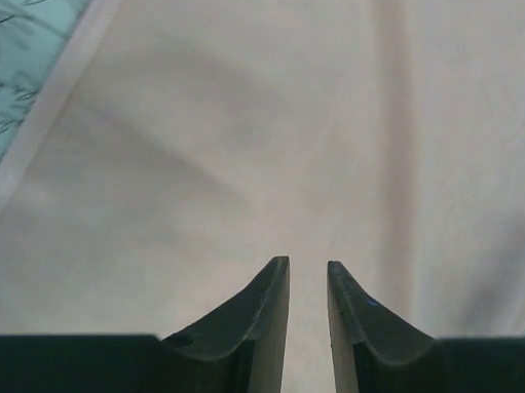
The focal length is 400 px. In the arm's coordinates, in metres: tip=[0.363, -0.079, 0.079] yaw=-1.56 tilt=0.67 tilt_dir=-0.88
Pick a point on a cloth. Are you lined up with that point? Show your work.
Cloth: pixel (432, 129)
Where the gripper would land if it went straight down: (243, 208)
Offset right in the image ≈ 0.118 m
Offset up in the image ≈ 0.025 m
Image right, in the arm's axes = (cos(yaw), sin(yaw)) = (cos(-1.56), sin(-1.56)) = (0.011, -1.000)
Image up, in the arm's axes = (-sin(yaw), cos(yaw)) = (1.000, 0.011)
Move = offset right · image right + offset up · image up = 0.118 · (0.011, -1.000) + 0.025 · (1.000, 0.011) = (0.026, -0.118) m
Target = tip + move = (0.363, -0.079) + (0.026, -0.118) = (0.389, -0.197) m
Distance to move = √(0.026² + (-0.118)²) = 0.121 m
Lined up (within 0.02 m)? 0.121 ≥ 0.02, so no
